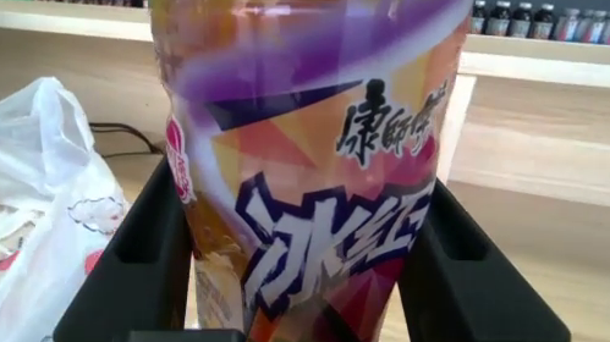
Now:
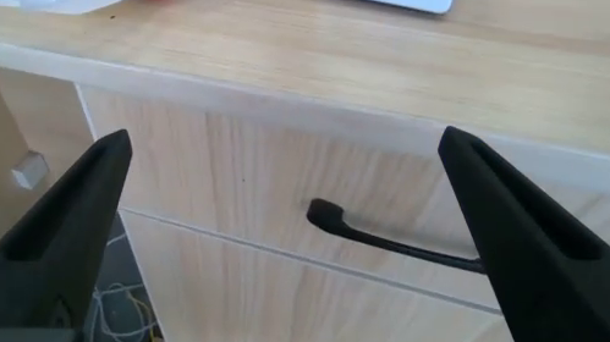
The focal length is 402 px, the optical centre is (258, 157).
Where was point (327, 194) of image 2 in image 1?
out of view
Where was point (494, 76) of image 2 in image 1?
out of view
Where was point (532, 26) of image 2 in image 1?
out of view
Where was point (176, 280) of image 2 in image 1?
out of view
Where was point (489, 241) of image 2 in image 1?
on the gripper
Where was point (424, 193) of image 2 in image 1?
out of view
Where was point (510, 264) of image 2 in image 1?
on the gripper
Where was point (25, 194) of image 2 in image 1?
out of view
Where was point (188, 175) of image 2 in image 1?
out of view
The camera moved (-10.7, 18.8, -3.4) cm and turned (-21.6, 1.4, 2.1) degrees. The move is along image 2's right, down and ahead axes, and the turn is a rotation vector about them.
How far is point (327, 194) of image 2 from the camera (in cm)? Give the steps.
Match in image 1: out of view, so can't triangulate
Depth by eye ≈ 25.9 cm
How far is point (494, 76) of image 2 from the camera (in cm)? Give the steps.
Match in image 1: out of view, so can't triangulate
Depth by eye ≈ 25.7 cm
